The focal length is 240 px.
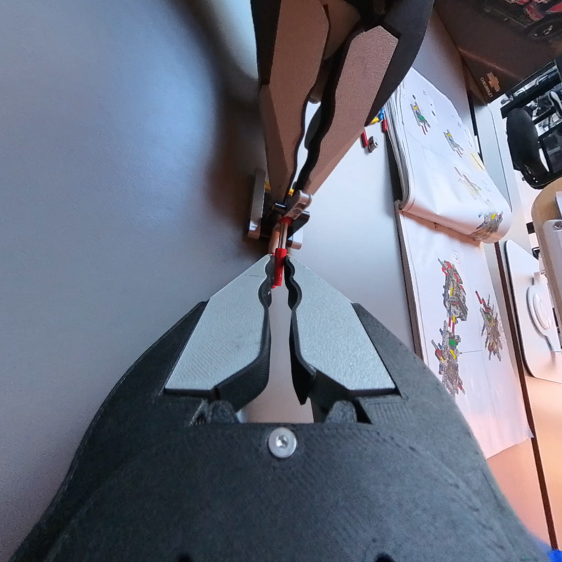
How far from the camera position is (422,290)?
24.5 cm

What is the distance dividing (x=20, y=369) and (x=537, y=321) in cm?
59.8

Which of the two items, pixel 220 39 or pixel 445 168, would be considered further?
pixel 445 168

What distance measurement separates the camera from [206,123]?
0.17 metres

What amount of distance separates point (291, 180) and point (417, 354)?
200mm

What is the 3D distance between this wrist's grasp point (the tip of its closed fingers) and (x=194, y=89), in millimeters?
136

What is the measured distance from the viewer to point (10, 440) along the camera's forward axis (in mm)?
93

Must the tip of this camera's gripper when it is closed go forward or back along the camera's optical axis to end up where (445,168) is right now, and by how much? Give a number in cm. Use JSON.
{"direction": "forward", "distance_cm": 16.1}

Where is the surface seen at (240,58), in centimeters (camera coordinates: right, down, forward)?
(-3.3, -18.3, 19.4)

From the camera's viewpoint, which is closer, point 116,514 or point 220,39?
point 116,514

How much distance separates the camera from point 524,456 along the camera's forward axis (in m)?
0.29

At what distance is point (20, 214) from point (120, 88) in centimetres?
9.5

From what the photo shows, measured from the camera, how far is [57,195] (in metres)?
0.12

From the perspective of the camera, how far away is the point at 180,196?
14.6 centimetres

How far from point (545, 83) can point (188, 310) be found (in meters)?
2.67

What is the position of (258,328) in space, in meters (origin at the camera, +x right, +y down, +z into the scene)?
(-0.008, 0.017, 0.083)

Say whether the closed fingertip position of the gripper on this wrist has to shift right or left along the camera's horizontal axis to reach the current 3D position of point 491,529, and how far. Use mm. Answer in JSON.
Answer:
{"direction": "right", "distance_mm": 35}

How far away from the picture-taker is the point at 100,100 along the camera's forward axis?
135 millimetres

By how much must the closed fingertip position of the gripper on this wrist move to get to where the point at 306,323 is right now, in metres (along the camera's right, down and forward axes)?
(0.010, 0.029, -0.067)

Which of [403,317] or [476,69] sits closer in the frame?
[403,317]

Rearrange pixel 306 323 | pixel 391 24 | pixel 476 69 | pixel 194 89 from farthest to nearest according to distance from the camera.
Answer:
pixel 476 69
pixel 194 89
pixel 391 24
pixel 306 323

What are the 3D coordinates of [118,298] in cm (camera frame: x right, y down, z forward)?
(-8.2, 0.9, 12.0)

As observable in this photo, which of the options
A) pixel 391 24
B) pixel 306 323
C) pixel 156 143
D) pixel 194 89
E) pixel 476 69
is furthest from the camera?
pixel 476 69

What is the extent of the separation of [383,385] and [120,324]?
12.1cm

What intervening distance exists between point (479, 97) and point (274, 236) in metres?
0.66

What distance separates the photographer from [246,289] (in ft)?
0.34

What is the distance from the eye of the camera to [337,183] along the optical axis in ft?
0.73
